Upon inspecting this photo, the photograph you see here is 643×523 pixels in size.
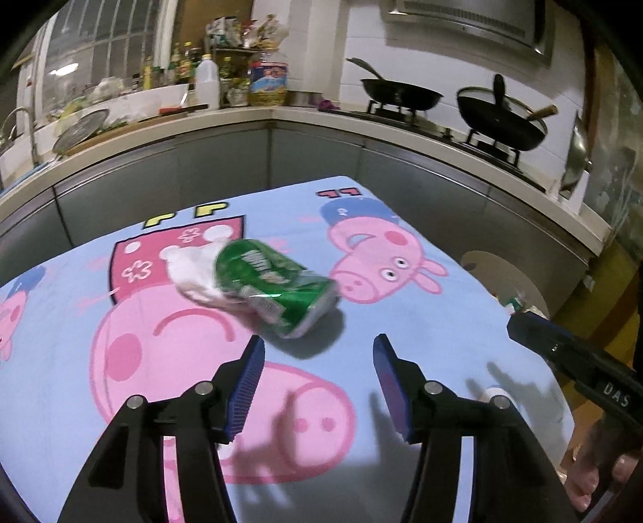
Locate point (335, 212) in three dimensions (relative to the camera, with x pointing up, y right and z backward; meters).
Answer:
(0.099, 0.026, -0.370)

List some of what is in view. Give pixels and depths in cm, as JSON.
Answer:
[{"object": "kitchen counter", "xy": [322, 121], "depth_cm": 64.8}, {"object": "crumpled white wad", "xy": [191, 278], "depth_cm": 20.7}, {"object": "crushed green can", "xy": [277, 286], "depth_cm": 16.9}, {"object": "bench", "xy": [441, 322], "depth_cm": 23.8}]

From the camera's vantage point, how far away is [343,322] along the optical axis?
226 millimetres

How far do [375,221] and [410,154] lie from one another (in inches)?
13.47

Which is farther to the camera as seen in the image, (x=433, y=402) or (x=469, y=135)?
(x=469, y=135)

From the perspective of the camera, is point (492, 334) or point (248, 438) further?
point (492, 334)

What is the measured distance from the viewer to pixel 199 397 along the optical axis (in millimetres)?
70

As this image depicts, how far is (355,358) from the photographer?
0.201 metres

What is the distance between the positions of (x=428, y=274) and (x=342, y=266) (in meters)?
0.112

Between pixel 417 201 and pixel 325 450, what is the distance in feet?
2.066

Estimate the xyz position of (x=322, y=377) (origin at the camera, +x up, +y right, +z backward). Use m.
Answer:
(-0.079, 0.004, -0.185)

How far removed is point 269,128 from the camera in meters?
0.772

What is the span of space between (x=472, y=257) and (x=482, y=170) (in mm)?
236

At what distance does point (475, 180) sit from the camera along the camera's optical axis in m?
0.484

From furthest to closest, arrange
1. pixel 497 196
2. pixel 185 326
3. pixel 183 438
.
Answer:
pixel 497 196
pixel 185 326
pixel 183 438

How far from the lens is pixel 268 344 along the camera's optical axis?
0.656 feet

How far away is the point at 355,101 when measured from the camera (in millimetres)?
1010

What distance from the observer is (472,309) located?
0.254 metres
